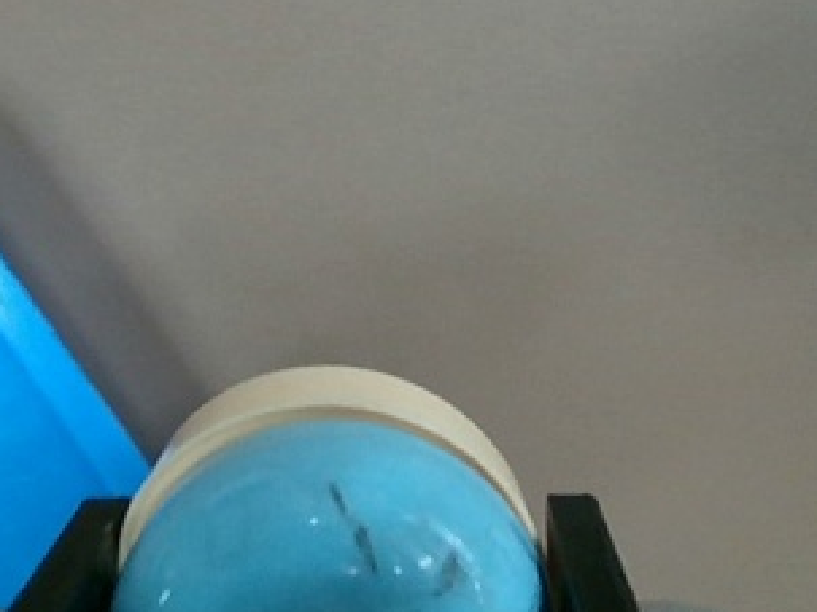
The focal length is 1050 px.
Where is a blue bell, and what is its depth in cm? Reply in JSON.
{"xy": [333, 589], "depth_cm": 11.8}
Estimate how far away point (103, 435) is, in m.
0.313
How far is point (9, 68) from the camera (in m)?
0.333
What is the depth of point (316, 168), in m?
0.333
